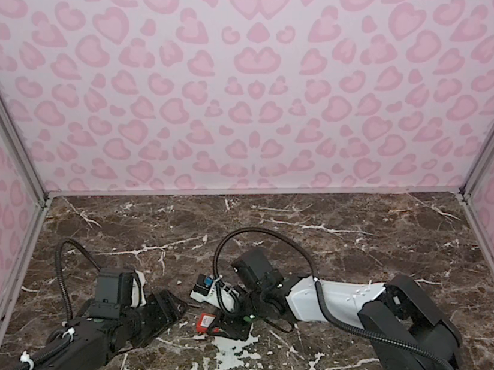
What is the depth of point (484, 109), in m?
1.073
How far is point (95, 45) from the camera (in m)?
0.951
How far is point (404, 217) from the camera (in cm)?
117.7
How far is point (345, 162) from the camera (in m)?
1.199
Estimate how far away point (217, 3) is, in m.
0.899
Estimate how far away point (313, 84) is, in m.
1.031
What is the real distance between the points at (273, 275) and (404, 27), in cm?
58.5
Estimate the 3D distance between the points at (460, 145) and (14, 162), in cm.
114.5
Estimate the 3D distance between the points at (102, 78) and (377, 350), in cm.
81.1
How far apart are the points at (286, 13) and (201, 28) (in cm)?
17.5
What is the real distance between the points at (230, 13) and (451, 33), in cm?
46.2
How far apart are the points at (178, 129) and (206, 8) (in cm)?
29.9
